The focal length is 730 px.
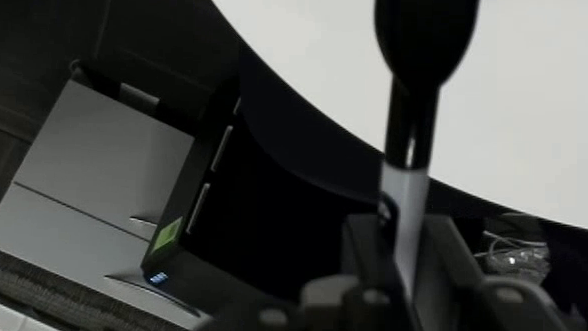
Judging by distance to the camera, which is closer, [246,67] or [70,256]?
[246,67]

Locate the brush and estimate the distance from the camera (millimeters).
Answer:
(413, 113), 156 millimeters

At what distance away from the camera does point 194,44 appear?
65.03 inches

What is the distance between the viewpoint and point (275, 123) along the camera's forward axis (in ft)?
3.473

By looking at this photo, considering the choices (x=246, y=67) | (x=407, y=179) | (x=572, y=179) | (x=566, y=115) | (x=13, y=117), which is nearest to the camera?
(x=407, y=179)

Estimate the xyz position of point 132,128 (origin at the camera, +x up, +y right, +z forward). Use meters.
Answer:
(0.093, -0.406, 1.826)

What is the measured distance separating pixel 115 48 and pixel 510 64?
1439 mm

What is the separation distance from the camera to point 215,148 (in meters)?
1.491

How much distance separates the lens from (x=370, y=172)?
1.048m

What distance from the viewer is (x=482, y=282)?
5.27 inches

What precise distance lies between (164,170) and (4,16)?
53.7 centimetres

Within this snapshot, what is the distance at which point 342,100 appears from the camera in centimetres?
49.6

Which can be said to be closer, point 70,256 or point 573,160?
point 573,160

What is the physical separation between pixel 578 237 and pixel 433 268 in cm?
85.9

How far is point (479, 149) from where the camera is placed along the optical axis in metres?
0.496

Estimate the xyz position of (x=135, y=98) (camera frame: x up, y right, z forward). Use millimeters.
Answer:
(173, -409, 1877)

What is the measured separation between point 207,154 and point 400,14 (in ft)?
4.506

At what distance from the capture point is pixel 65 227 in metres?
1.619
